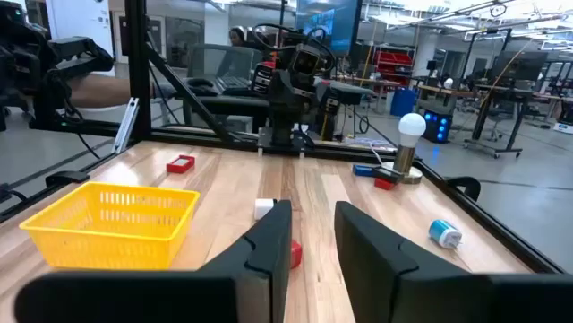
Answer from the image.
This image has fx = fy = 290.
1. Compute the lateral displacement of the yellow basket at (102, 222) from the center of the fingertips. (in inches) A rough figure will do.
That's 10 in to the left.
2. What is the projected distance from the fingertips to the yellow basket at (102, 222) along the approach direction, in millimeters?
The yellow basket at (102, 222) is 243 mm ahead.
